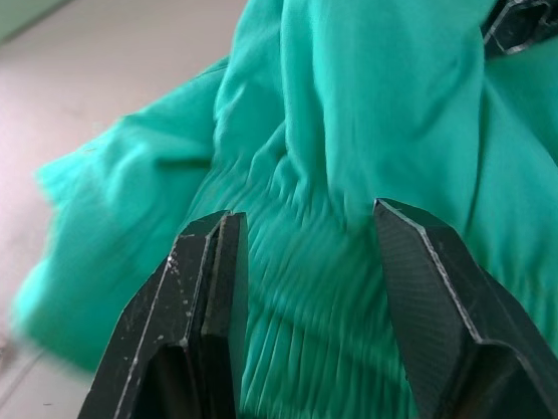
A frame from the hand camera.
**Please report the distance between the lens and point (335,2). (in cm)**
From the viewpoint of this photo, point (335,2) is 9.7cm away.

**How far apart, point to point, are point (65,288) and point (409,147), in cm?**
The distance separating point (65,288) and point (409,147) is roughly 9.3cm.

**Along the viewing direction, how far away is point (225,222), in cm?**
The depth of point (225,222) is 8.0cm.

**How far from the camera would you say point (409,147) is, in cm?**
Judging by eye, point (409,147) is 10.4cm from the camera.

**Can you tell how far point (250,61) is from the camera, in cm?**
Point (250,61) appears at a camera distance of 12.2cm.

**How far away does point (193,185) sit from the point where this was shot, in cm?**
In this image, the depth of point (193,185) is roughly 11.8cm.

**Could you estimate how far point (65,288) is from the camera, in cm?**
Point (65,288) lies at roughly 9.5cm from the camera.

